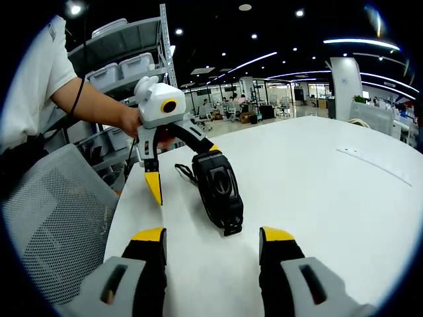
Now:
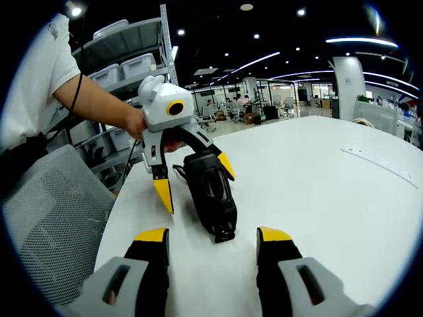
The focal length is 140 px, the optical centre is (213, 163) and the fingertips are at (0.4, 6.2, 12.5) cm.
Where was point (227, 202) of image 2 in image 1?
[234, 198]
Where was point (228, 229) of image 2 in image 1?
[235, 223]
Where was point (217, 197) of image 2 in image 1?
[226, 193]
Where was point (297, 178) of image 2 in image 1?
[295, 176]
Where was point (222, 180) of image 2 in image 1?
[230, 178]
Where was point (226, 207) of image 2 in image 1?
[234, 202]
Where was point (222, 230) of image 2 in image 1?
[230, 223]
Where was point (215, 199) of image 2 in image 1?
[224, 195]
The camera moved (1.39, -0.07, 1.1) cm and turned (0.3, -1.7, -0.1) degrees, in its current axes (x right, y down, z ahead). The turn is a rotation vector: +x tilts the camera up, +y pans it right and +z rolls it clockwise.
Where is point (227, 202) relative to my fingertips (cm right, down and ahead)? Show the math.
In image 1: (234, 198)
Lens distortion: small
With the camera's turn undone = (234, 198) rotated by (-0.3, 1.7, 0.1) degrees = (238, 199)
Disparity in x = 238 - 227 = 11 px
Pixels from centre = 238 - 213 = 25 px
Depth = (focal length * move right - pixels from centre * move ahead) / disparity = (140 * 1.39 - 25 * 1.1) / 11 = (194.6 - 27.5) / 11 = 167.1 / 11 = 15.2 cm
Right of the camera = (x - centre x) * depth / focal length = (227 - 213) * 15.2 / 140 = 1.5 cm
Down from the camera = (y - centre y) * depth / focal length = (202 - 163) * 15.2 / 140 = 4.2 cm
Offset = (right, down, depth) - fingertips = (1.5, 4.2, 15.2) - (0.4, 6.2, 12.5) = (1.1, -2.0, 2.7) cm
Between the fingers? no
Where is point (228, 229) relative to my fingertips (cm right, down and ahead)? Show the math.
In image 1: (235, 223)
Lens distortion: too large to triangulate
Depth by eye ≈ 13.9 cm
Right of the camera ≈ 1.6 cm
Down from the camera ≈ 7.2 cm
Offset = (right, down, depth) - fingertips = (1.6, 7.2, 13.9) - (0.4, 6.2, 12.5) = (1.2, 1.0, 1.4) cm
Between the fingers? maybe
